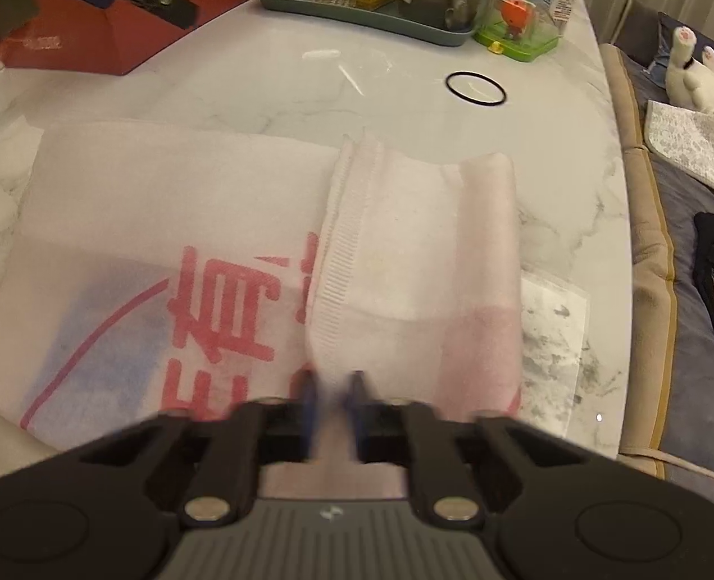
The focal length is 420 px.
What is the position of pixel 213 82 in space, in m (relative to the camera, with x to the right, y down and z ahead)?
(-0.111, -0.164, 0.286)

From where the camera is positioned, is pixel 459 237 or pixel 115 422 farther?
pixel 459 237

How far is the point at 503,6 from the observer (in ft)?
1.121

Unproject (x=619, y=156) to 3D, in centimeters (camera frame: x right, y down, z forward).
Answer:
(22.0, -11.1, 28.6)

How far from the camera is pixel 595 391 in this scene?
175 mm

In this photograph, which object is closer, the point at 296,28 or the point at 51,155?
the point at 51,155

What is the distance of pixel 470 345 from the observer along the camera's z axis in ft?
0.489

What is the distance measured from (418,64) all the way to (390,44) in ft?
0.146

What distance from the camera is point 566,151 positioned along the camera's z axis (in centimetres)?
27.6

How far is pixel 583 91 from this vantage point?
0.344 meters

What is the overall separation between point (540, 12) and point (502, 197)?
0.320 metres

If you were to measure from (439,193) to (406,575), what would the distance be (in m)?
0.163

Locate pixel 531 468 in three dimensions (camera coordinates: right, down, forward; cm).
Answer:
(3.2, 3.2, 6.7)

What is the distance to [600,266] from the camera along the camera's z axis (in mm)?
218

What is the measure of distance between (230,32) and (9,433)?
38.5 cm

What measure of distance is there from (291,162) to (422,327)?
0.096 metres

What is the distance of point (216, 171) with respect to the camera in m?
0.181

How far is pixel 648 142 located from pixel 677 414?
0.761 m

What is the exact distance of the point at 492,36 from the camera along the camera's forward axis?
0.362m

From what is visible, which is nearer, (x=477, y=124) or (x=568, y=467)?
(x=568, y=467)

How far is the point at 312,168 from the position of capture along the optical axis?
0.184 metres

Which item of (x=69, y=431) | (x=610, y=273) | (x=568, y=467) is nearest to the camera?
(x=568, y=467)

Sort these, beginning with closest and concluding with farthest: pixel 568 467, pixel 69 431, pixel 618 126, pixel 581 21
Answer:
1. pixel 568 467
2. pixel 69 431
3. pixel 581 21
4. pixel 618 126
